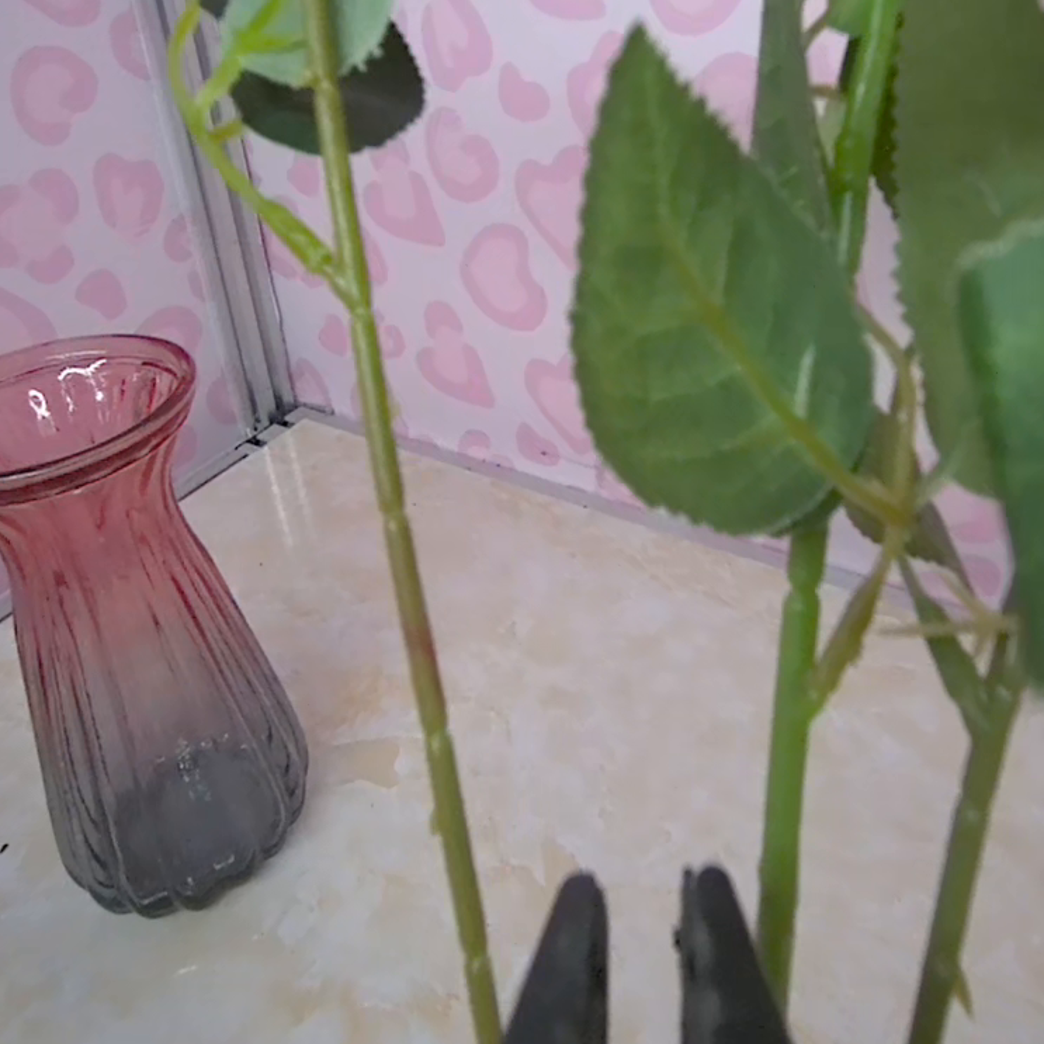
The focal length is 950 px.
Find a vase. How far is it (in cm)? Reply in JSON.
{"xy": [135, 800], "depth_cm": 37.7}
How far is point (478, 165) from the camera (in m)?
0.62
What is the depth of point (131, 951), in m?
0.39
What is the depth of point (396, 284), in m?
0.69
